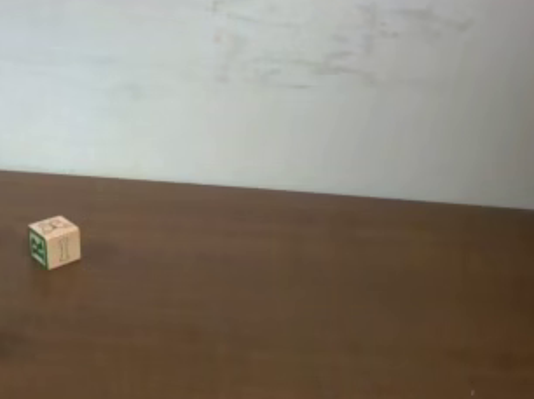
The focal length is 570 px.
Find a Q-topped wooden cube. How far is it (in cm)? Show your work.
Pixel: (53, 234)
Endpoints: (54, 216), (54, 267)
Size in pixels = 267 - 216 = 51 px
True size ≈ 4.1 cm
Depth = focal length × true size / size in pixels = 570 × 4.1 / 51 = 45.8 cm
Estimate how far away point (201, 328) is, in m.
0.402
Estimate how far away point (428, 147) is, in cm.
58.8
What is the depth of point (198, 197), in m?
0.598
